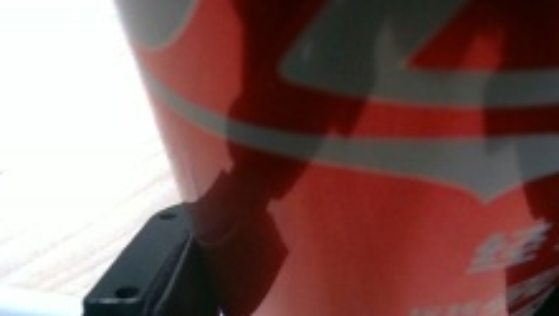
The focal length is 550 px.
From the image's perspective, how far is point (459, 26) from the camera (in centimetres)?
3.8

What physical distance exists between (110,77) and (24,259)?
0.110 m

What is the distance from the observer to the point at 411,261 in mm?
57

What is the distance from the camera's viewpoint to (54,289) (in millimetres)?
210

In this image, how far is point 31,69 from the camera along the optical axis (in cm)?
29.8

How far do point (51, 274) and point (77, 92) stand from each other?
0.105 m

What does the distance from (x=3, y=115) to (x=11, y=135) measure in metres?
0.016

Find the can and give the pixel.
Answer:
(398, 175)

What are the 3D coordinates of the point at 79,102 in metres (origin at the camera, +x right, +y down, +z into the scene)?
(-0.097, -0.027, 0.280)

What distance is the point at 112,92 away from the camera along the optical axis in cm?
28.5

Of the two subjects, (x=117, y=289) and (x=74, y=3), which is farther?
(x=74, y=3)

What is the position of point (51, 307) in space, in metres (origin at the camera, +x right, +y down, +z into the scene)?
(-0.081, 0.053, 0.199)

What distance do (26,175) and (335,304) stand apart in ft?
0.713

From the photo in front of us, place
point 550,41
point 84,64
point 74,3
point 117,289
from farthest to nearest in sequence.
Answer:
point 74,3 > point 84,64 > point 117,289 > point 550,41

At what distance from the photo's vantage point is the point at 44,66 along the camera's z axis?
0.983 feet

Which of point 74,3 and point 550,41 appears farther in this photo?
point 74,3

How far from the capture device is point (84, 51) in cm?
30.7

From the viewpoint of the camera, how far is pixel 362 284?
0.201ft
